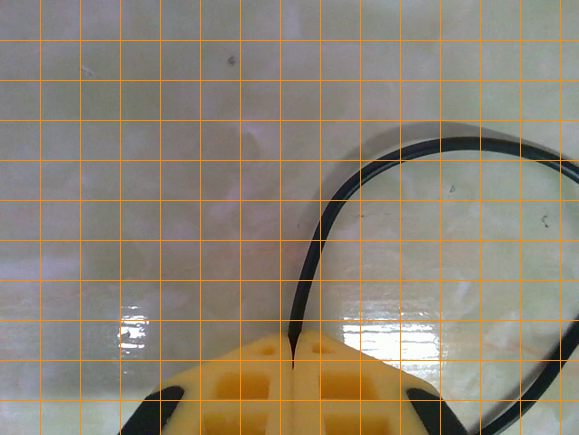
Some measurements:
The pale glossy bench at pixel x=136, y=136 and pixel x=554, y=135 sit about 10 centimetres from each other.
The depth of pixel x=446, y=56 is 8 centimetres.
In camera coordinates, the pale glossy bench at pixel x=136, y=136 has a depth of 8 centimetres.
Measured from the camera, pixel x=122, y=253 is 8 centimetres away.
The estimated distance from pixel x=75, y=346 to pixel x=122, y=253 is 3 centimetres.
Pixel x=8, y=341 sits 8 centimetres from the camera.
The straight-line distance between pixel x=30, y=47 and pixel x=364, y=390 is 10 centimetres.
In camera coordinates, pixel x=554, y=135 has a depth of 9 centimetres.
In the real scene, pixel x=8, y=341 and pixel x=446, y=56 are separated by 12 centimetres, point to point.
